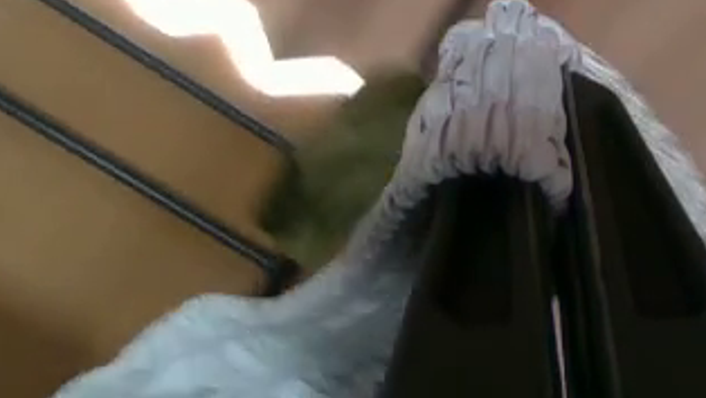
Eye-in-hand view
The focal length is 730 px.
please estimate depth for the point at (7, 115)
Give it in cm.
88.9 centimetres

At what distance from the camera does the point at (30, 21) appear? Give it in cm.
94.3 centimetres

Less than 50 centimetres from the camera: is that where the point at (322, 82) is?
no

